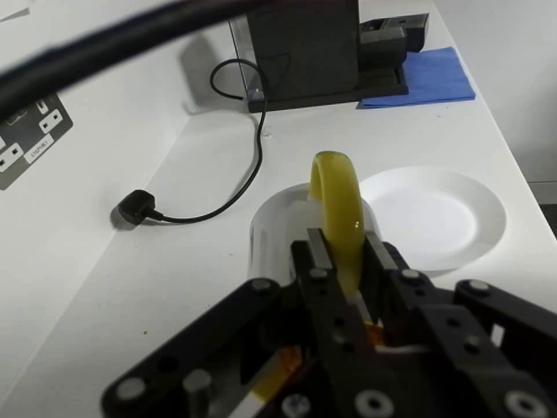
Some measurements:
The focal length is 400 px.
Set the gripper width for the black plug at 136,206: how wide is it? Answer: 2 in
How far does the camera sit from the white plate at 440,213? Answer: 20 in
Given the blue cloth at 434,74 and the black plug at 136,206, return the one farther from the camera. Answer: the blue cloth
